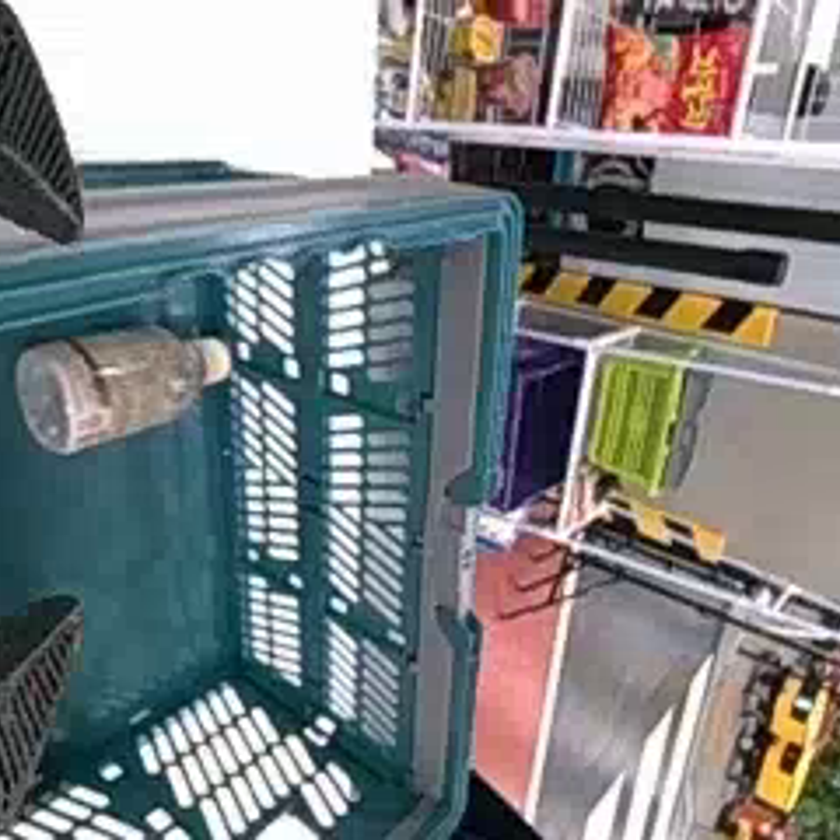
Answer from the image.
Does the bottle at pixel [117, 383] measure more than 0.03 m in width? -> yes
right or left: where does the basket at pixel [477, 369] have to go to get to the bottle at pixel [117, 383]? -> left
